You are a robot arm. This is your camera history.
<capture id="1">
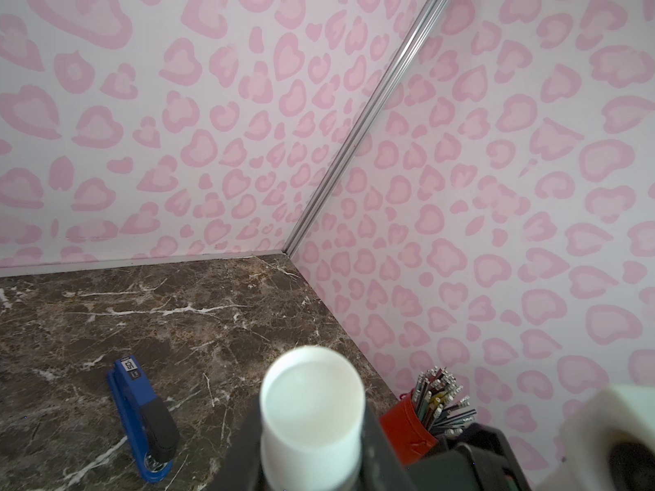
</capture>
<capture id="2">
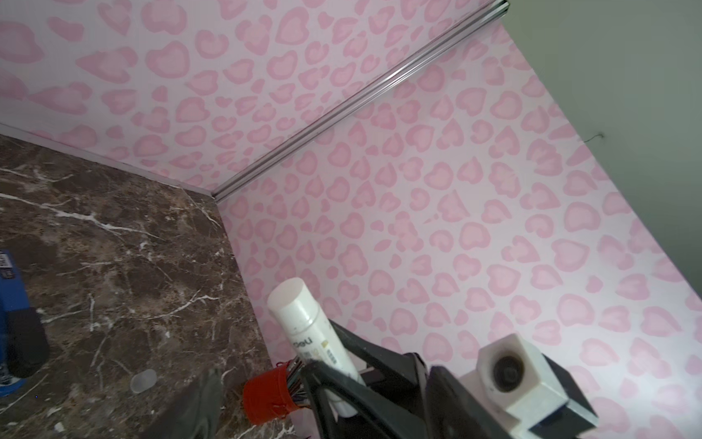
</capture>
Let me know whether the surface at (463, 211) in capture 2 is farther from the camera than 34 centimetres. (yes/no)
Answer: yes
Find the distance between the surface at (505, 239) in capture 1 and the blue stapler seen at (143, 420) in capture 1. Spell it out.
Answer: seventy-one centimetres
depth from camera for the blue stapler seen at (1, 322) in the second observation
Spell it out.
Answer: twenty-six centimetres
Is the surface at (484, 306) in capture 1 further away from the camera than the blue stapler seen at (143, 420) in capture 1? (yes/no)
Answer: yes
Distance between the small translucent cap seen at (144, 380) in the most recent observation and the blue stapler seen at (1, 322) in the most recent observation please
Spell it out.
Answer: nineteen centimetres
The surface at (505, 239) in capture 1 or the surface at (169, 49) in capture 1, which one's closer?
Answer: the surface at (169, 49) in capture 1
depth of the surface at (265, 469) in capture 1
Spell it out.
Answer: six centimetres
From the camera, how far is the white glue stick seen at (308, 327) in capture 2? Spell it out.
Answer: fifteen centimetres
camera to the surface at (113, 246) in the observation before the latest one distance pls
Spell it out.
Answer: fifty-one centimetres
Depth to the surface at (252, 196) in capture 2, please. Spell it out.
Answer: eighty-seven centimetres
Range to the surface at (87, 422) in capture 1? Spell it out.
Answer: thirty-two centimetres
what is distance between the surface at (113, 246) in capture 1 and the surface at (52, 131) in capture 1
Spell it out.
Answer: twenty-two centimetres
